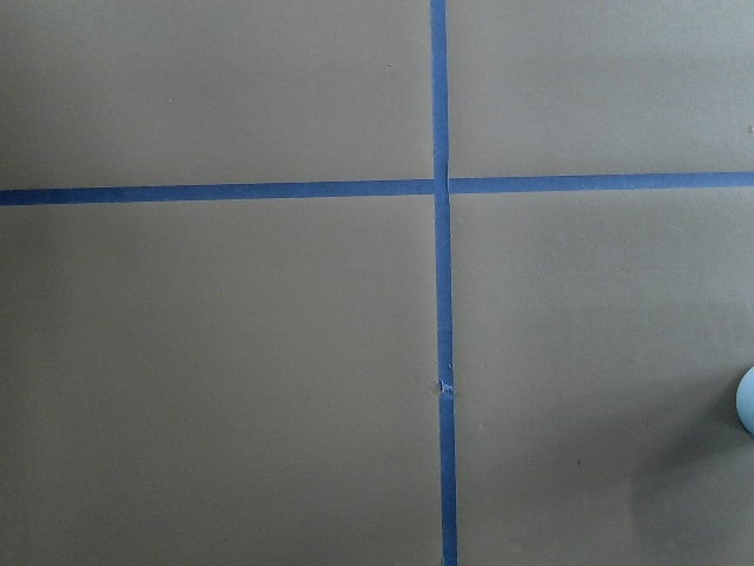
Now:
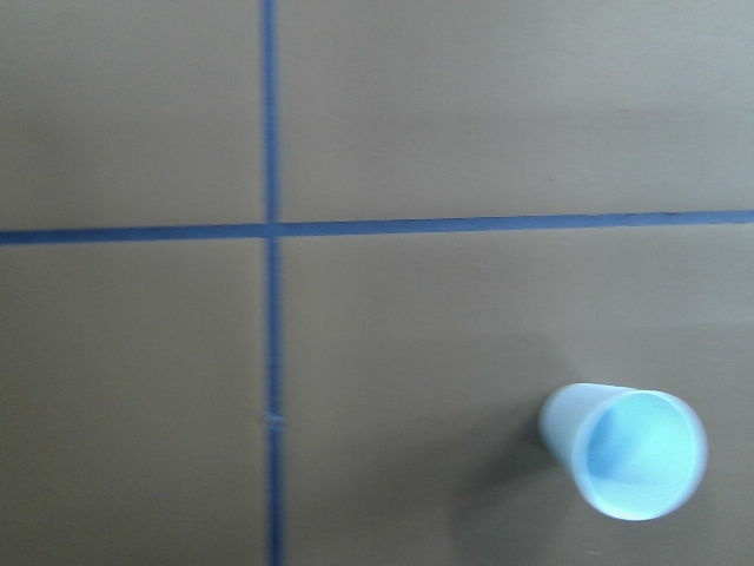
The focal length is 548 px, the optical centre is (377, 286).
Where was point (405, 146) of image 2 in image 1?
[589, 96]
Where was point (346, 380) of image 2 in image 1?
[523, 349]
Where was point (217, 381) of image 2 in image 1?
[388, 348]
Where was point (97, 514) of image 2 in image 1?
[266, 482]
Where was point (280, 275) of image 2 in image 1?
[454, 236]
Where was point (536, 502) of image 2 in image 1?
[724, 483]
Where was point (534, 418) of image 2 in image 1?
[726, 394]
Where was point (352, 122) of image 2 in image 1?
[532, 70]
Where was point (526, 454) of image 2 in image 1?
[714, 431]
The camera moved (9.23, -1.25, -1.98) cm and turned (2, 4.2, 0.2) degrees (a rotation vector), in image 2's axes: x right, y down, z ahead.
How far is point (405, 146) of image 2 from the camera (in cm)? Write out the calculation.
Same point in image 1: (589, 96)
Lens distortion: small
With the camera's turn undone = (589, 96) rotated by (-2, -4.2, -0.2) degrees = (541, 121)
Disparity in x = 541 − 405 = 136 px
Pixels from centre = 541 − 377 = 164 px
Depth = (focal length × move right − pixels from centre × move ahead) / disparity = (548 × 9.23 − 164 × (-1.98)) / 136 = (5058.04 − (-324.72)) / 136 = 5382.76 / 136 = 39.6 cm
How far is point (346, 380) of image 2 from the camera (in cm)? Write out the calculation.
Same point in image 1: (523, 349)
Lens distortion: small
With the camera's turn undone = (523, 349) rotated by (-2, -4.2, -0.2) degrees = (482, 367)
Disparity in x = 482 − 346 = 136 px
Pixels from centre = 482 − 377 = 105 px
Depth = (focal length × move right − pixels from centre × move ahead) / disparity = (548 × 9.23 − 105 × (-1.98)) / 136 = (5058.04 − (-207.9)) / 136 = 5265.94 / 136 = 38.7 cm
